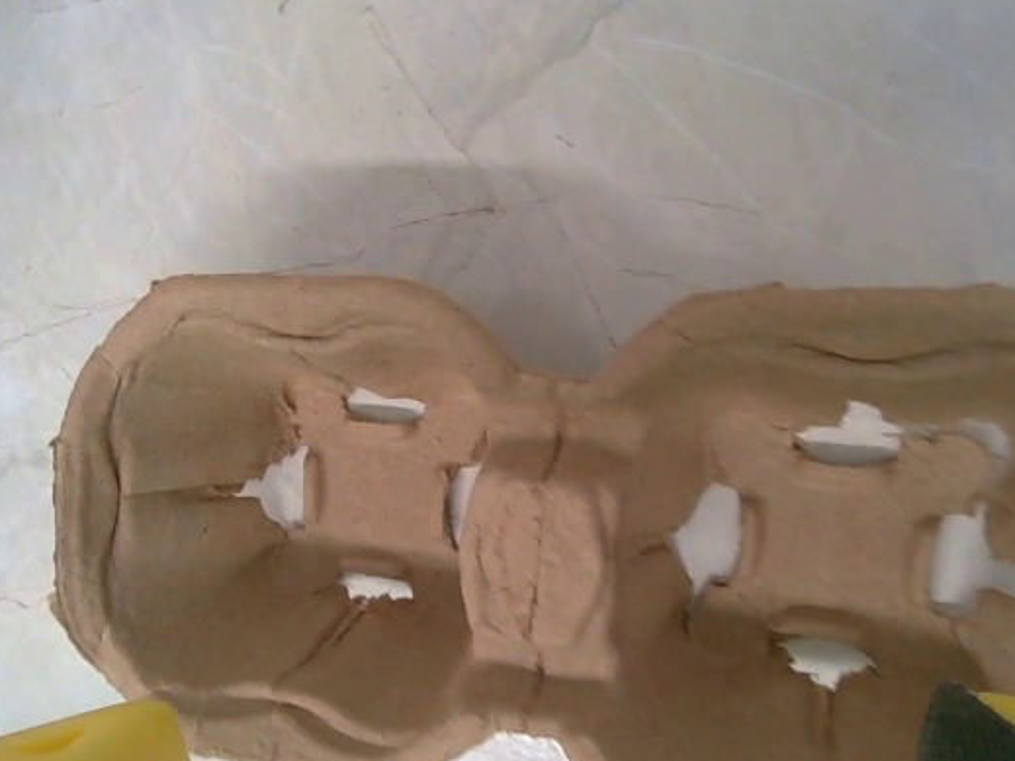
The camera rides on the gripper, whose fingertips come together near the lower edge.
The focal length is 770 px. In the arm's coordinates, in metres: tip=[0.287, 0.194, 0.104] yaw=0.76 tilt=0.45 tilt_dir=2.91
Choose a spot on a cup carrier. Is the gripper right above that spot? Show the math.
Cup carrier: at (573, 583)
Spot straight below the gripper: (638, 596)
Offset right in the picture ≈ -0.010 m
Offset up in the picture ≈ 0.005 m
Picture right, in the arm's axes = (cos(yaw), sin(yaw)) = (cos(0.76), sin(0.76)) = (0.725, 0.689)
Picture up, in the arm's axes = (-sin(yaw), cos(yaw)) = (-0.689, 0.725)
Move = offset right × picture right + offset up × picture up = -0.010 × (0.725, 0.689) + 0.005 × (-0.689, 0.725) = (-0.011, -0.003) m
Goal = tip + move = (0.287, 0.194) + (-0.011, -0.003) = (0.276, 0.191) m
Length of the move = √((-0.011)² + (-0.003)²) = 0.011 m
Lined up (within 0.02 m)? 0.011 < 0.02, so yes
